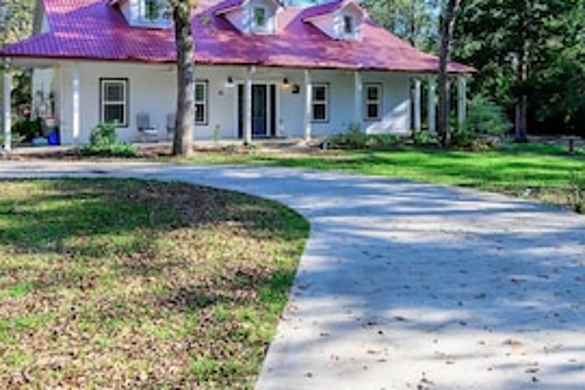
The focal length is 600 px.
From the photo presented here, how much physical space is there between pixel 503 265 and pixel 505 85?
23135 millimetres

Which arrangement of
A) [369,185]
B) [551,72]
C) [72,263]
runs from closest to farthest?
[72,263]
[369,185]
[551,72]

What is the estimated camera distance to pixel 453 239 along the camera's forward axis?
22.3 feet

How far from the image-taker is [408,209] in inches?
337

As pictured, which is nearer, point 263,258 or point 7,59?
point 263,258

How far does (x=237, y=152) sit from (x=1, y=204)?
8.46 meters

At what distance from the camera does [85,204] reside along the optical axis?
8.68m

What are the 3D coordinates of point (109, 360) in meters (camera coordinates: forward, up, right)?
(3.73, -0.94, -1.07)

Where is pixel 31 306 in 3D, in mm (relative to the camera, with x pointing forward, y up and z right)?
(4602, -780, -1907)

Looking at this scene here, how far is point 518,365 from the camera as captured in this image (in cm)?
373

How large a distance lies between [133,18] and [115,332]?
644 inches

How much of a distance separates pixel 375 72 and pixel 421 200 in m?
13.2

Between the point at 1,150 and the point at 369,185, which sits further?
the point at 1,150

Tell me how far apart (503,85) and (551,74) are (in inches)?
84.2

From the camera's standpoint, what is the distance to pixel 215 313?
454cm

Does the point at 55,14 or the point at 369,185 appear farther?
the point at 55,14

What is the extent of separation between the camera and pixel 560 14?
24.8 meters

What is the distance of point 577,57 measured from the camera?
27.2 metres

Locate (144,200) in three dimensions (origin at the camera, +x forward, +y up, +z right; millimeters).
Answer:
(9005, -26, -2183)

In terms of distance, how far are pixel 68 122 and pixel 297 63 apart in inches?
282

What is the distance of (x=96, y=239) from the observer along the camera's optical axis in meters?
6.63

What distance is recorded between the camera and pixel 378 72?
21515 millimetres

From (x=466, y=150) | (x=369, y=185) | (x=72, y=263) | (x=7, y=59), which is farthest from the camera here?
(x=466, y=150)
